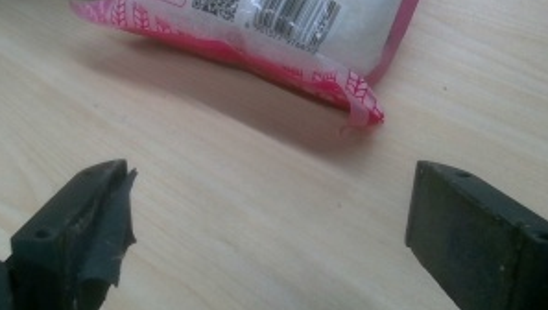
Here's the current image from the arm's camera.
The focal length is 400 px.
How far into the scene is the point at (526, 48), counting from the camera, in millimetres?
202 mm
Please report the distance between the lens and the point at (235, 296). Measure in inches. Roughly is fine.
5 in
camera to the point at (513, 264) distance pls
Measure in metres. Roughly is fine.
0.07 m
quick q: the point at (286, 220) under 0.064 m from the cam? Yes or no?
No
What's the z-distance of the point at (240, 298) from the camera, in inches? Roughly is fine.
5 in
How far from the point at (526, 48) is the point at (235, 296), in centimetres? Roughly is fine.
18 cm
